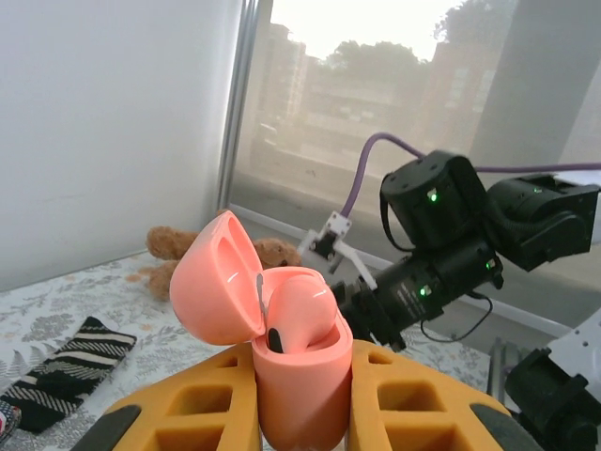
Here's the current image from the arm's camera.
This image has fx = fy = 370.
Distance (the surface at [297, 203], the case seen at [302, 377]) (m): 0.924
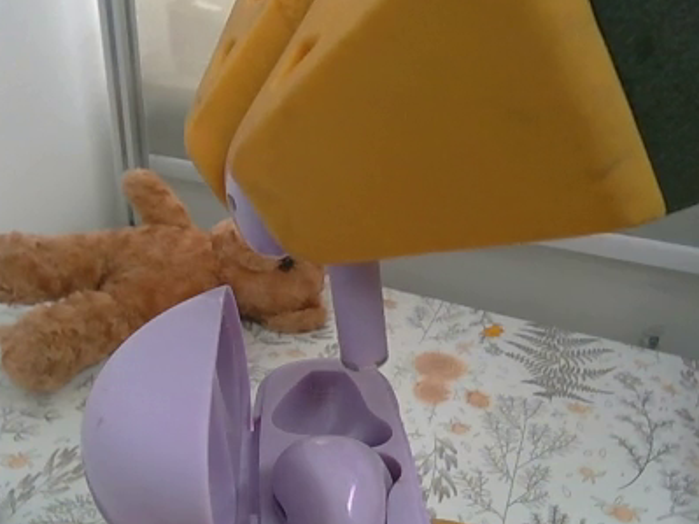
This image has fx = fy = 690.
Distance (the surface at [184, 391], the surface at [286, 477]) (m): 0.015
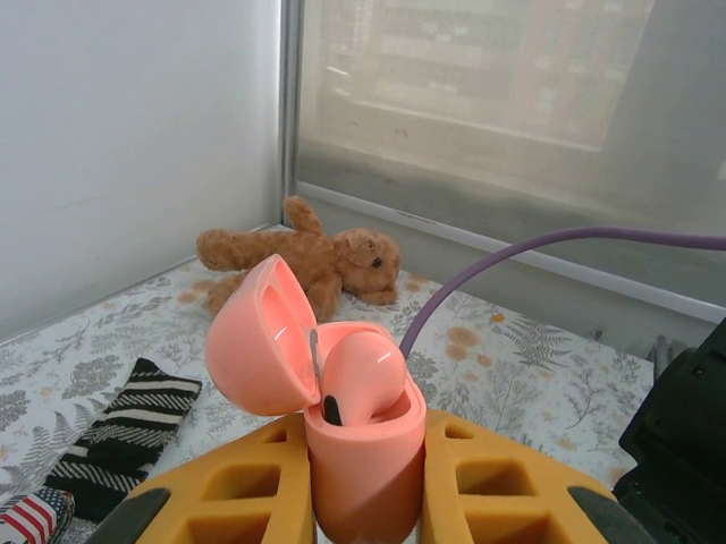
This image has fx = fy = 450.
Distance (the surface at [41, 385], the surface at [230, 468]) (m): 0.542
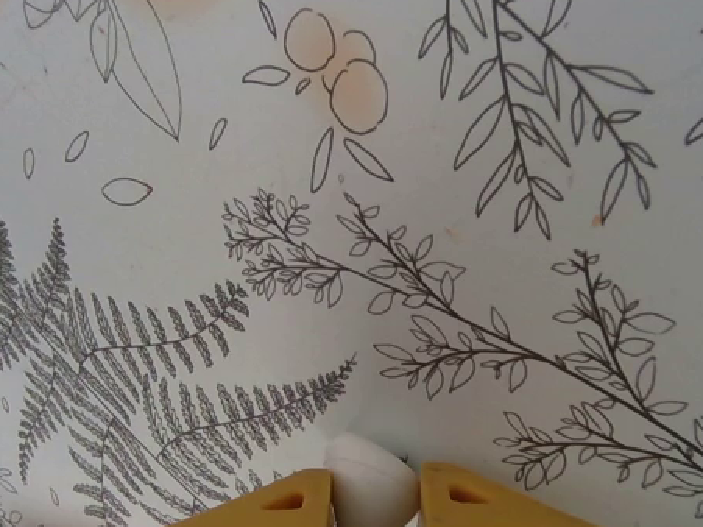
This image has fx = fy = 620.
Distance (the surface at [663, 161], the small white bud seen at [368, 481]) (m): 0.059
